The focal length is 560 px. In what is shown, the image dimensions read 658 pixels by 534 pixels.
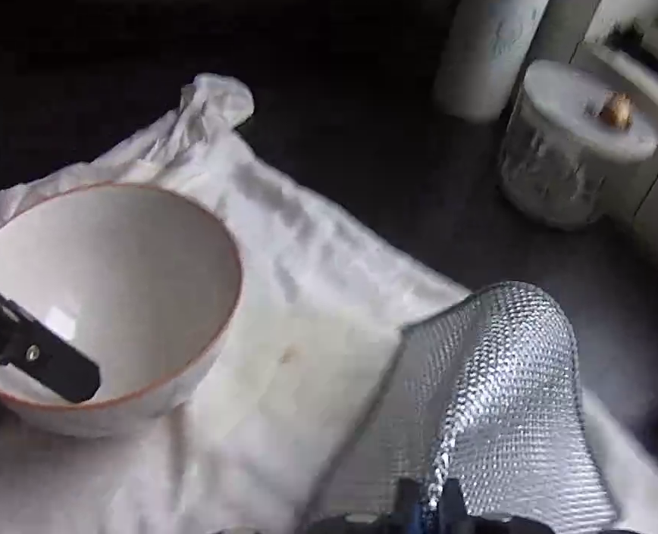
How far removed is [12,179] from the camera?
1.055ft

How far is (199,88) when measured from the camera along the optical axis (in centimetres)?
39.7

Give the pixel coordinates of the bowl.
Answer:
(123, 275)

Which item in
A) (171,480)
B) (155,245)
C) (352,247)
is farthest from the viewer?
(352,247)

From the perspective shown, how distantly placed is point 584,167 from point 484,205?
0.08 m

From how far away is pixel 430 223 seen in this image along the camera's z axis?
35.5 centimetres

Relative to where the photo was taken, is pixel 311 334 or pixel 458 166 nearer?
pixel 311 334

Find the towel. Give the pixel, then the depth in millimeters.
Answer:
(48, 503), 190 millimeters

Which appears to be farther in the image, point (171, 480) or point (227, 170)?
point (227, 170)

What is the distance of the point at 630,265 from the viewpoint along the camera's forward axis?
36.8 cm

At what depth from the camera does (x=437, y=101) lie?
48.7cm

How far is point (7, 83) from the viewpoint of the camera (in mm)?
403

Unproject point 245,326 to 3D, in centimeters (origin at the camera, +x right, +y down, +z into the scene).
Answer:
(-4.1, 2.8, 27.0)

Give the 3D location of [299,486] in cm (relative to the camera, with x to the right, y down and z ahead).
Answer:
(-1.3, 8.7, 21.4)

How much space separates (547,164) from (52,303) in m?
0.30

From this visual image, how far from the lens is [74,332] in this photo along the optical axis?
24.0 centimetres

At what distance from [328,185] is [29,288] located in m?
0.20

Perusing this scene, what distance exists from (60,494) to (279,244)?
0.17 meters

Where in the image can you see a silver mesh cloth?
(503, 396)

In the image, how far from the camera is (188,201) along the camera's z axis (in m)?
0.24
